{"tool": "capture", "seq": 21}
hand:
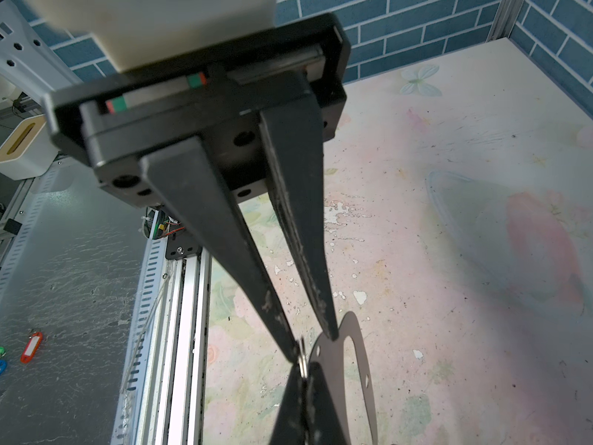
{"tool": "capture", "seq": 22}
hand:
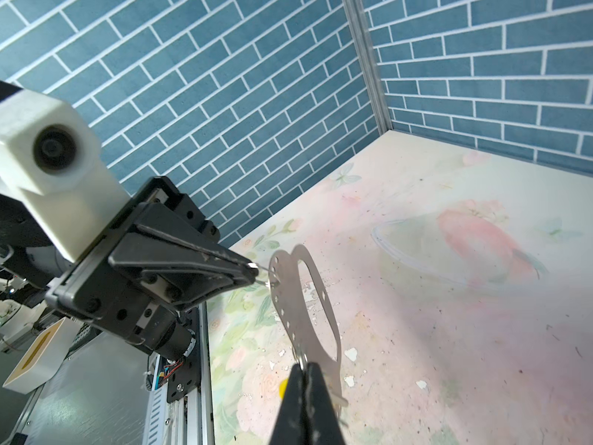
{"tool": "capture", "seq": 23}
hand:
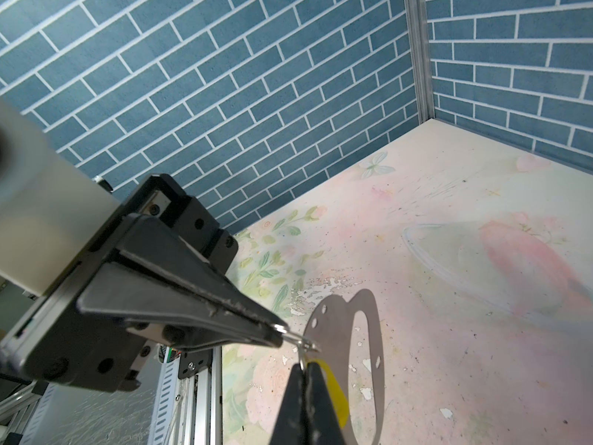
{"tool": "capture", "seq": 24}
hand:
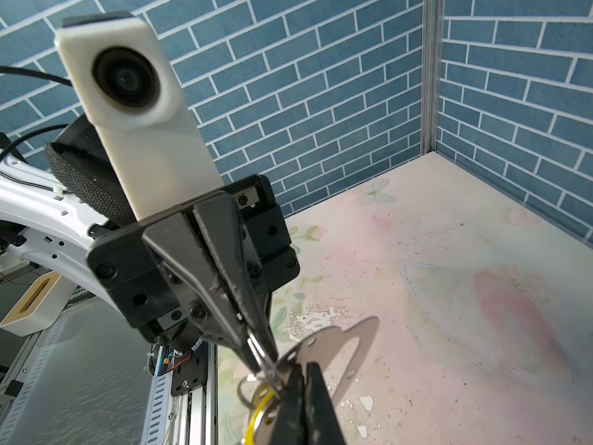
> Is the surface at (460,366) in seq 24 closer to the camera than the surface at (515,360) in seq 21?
no
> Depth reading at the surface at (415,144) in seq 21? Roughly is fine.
487 millimetres
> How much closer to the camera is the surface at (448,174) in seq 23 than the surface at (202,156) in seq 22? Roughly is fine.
155 millimetres
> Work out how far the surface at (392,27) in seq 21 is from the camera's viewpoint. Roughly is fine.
589 millimetres
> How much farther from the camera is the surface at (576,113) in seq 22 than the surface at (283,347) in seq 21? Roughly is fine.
291 millimetres
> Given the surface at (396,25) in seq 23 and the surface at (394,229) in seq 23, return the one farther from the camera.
the surface at (396,25) in seq 23
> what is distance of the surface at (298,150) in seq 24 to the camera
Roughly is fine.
702 millimetres
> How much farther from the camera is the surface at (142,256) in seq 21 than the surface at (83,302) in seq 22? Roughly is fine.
376 millimetres
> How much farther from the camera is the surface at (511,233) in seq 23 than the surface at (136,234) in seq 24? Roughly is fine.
283 millimetres
